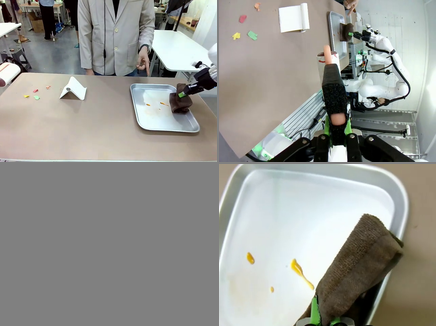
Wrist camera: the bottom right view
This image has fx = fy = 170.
Report the depth value at the cloth near 356,268.
about 10.5 cm

What is the distance between point 431,284 and the cloth near 356,268, measured point to point?
about 14.1 cm

What depth does the camera see the tray floor near 309,201 at?
about 24.5 cm

Now find how far point 390,166 is from the tray floor near 309,201.
about 12.6 cm

Camera distance of point 390,166?
about 21.3 cm

What depth would a depth sensor at the camera report for point 431,284?
about 18.5 cm

how much deeper in the frame is point 232,226 than point 307,203
about 4.3 cm

Give me the depth of point 242,190.
about 28.9 cm

